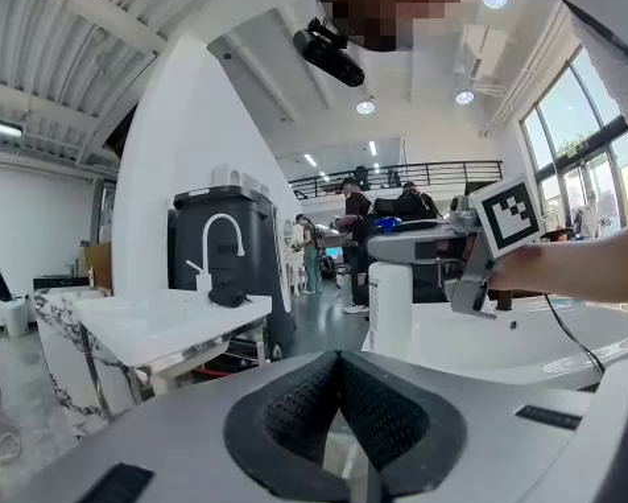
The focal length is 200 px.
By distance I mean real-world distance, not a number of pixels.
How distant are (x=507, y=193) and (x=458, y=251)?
7.6 centimetres

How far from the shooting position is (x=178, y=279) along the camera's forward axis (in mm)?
1108

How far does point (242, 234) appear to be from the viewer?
1106 millimetres

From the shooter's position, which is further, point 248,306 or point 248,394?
point 248,306

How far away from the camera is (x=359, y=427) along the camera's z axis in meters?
0.08

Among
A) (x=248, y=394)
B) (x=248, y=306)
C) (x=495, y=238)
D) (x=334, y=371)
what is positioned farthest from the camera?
(x=248, y=306)

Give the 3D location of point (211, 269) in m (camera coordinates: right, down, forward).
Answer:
(-0.572, 0.100, 1.067)

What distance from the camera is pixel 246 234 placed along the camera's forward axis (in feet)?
3.65

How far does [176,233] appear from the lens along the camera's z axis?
112.9cm

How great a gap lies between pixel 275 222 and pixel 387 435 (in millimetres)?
1373

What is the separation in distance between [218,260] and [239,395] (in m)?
1.11

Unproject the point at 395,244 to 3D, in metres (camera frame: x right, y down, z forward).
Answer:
(0.089, -0.008, 0.208)

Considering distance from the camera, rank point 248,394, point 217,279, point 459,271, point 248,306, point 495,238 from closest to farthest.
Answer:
point 248,394, point 495,238, point 459,271, point 248,306, point 217,279

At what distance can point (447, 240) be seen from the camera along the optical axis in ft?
0.58

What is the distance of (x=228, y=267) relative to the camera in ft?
3.49

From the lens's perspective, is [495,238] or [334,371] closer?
[334,371]

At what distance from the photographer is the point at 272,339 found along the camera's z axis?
116.7 centimetres

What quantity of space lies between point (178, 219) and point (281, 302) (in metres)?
0.87

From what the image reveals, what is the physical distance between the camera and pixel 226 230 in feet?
3.51

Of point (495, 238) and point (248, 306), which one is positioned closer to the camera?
point (495, 238)

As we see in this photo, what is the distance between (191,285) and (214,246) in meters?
0.28

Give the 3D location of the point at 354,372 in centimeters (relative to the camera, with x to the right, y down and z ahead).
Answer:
(2.0, 6.3, 9.1)

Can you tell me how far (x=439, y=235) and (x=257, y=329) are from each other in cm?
72.2
